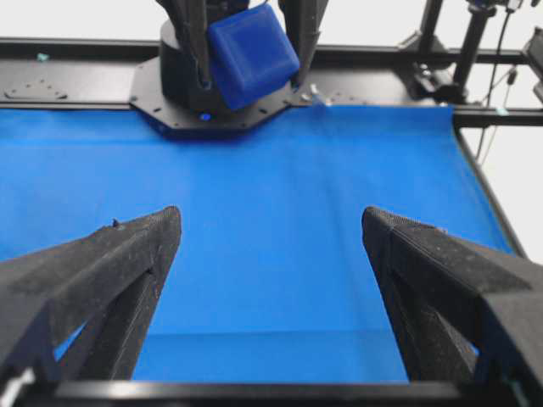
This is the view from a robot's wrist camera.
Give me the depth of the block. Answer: around 14.3 inches
